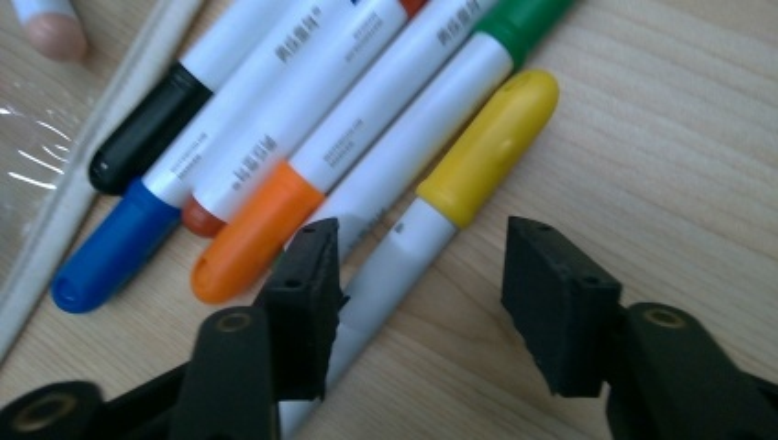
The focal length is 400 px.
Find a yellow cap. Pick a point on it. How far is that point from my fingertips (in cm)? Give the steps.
Where the fingertips would meet: at (419, 243), depth ≈ 11.2 cm
Yellow cap: at (501, 132), depth ≈ 10.4 cm
Ahead = object depth − fingertip depth = 10.4 − 11.2 = -0.8 cm
Right of the fingertips ≈ 2.1 cm
Down from the fingertips ≈ -2.9 cm
Straight-line distance = √(ahead² + right² + down²) = √((-0.8)² + 2.1² + (-2.9)²) = 3.7 cm
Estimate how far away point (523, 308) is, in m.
0.084
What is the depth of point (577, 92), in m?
0.117
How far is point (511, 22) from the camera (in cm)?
10.6
